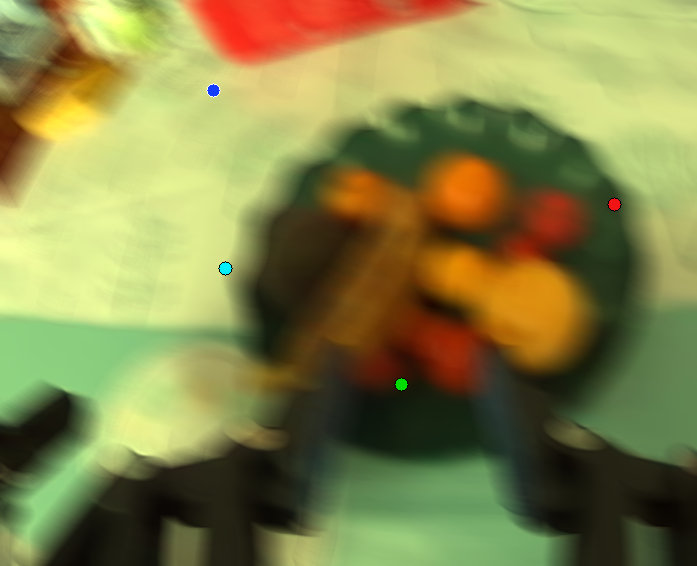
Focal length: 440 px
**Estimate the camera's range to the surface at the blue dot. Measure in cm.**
~45.0 cm

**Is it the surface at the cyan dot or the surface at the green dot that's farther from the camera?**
The surface at the cyan dot

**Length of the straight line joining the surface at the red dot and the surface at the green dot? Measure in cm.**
~15.9 cm

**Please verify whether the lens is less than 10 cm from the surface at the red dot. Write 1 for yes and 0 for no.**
0

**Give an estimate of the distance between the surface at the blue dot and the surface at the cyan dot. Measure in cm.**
~25.3 cm

